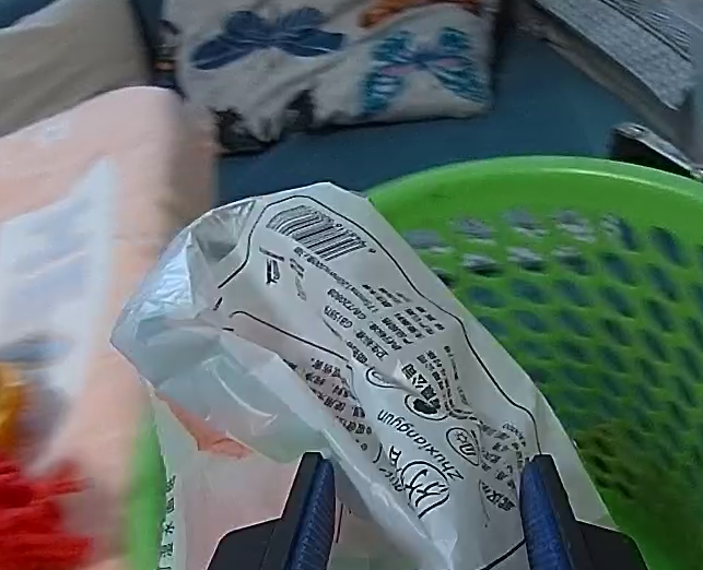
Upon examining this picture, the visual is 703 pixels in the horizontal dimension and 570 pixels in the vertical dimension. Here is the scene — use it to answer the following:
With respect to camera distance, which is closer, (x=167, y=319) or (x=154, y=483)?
(x=167, y=319)

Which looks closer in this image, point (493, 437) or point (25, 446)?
point (493, 437)

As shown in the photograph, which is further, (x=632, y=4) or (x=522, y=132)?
(x=522, y=132)

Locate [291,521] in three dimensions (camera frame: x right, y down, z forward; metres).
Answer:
(-0.009, 0.033, 0.091)

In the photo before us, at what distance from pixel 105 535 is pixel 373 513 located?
0.498ft

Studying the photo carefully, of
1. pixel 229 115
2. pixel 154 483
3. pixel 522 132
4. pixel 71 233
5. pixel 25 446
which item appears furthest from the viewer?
pixel 229 115

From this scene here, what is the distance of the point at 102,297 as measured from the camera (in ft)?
1.066

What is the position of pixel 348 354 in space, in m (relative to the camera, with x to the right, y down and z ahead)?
(-0.001, 0.013, 0.126)

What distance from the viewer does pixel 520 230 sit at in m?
0.305

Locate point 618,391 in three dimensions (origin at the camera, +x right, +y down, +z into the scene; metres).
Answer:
(0.142, 0.057, 0.338)

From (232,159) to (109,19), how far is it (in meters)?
0.377

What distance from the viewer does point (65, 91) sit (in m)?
1.095

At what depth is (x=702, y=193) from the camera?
0.819 feet

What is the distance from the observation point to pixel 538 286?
32.2cm

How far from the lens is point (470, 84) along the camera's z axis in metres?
0.993

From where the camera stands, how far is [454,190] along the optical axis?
0.299 m

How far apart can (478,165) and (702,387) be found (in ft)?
0.498

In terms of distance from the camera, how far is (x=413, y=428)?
0.112 meters

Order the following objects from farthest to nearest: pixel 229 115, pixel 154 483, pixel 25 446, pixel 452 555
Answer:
pixel 229 115
pixel 25 446
pixel 154 483
pixel 452 555

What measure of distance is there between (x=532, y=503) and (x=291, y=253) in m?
0.074

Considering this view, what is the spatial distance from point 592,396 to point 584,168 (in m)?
0.138

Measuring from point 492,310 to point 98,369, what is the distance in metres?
0.192

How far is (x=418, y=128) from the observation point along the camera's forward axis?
0.995 metres
